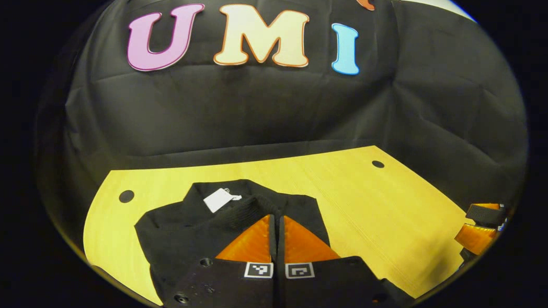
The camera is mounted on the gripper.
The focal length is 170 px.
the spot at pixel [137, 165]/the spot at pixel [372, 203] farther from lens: the spot at pixel [137, 165]
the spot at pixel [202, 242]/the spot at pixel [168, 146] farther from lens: the spot at pixel [168, 146]
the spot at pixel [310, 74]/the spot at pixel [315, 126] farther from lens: the spot at pixel [315, 126]
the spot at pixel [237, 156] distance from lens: 66.4 cm
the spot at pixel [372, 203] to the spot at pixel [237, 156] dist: 52.2 cm
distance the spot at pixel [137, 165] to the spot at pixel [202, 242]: 55.2 cm
